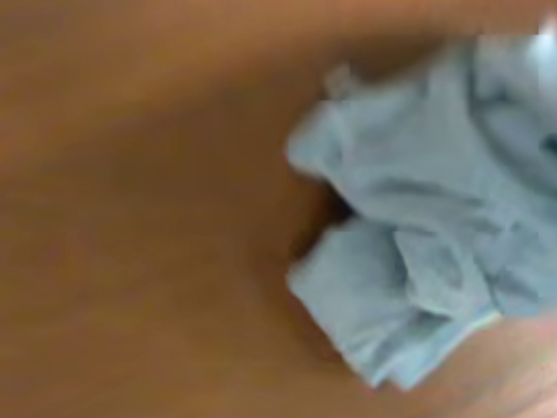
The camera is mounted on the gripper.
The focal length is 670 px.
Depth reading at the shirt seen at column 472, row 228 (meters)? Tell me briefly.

Looks like 0.337 meters.

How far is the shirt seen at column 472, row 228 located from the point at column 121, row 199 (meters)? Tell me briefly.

Close to 0.188 meters.

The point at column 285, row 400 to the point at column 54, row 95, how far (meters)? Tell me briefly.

That's roughly 0.212 meters.

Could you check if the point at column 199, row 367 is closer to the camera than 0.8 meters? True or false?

true

